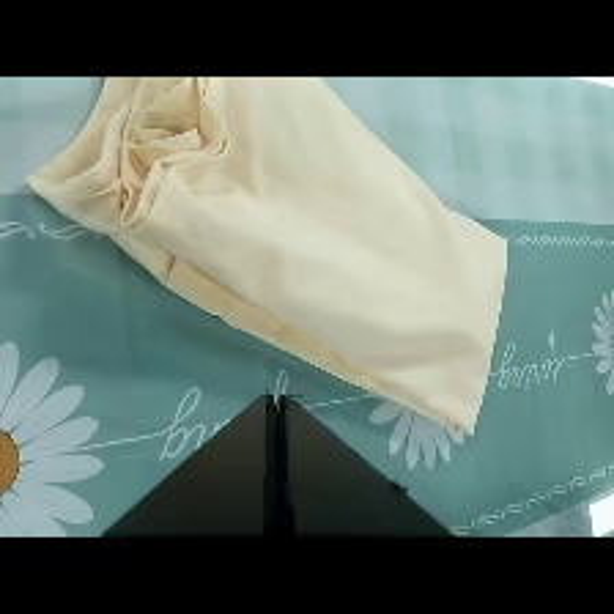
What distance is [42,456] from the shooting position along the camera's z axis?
1.063 feet

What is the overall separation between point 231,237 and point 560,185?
0.422 m

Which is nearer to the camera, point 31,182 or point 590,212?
point 31,182

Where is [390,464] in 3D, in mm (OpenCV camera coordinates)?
(74, 104, 467)

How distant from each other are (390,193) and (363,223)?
0.118ft

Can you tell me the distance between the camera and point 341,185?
454 mm

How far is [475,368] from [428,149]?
183mm

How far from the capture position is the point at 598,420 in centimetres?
64.9

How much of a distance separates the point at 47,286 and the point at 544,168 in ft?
1.646

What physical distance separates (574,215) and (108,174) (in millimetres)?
495

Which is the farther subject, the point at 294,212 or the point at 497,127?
the point at 497,127

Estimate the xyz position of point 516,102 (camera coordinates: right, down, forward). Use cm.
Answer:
(22.0, -20.6, 62.8)

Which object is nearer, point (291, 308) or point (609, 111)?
point (291, 308)

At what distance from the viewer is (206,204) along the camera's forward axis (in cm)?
37.9

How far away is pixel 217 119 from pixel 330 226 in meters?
0.102

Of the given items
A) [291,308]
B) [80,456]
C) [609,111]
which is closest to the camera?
[80,456]

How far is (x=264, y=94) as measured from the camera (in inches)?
16.77

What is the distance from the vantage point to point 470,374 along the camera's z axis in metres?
0.509

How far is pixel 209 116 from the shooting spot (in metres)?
0.398

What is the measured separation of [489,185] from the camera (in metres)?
0.586

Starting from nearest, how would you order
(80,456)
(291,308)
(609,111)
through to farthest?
(80,456) → (291,308) → (609,111)

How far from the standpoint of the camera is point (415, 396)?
478mm

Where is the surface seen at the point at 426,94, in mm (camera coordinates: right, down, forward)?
(117, -186, 548)
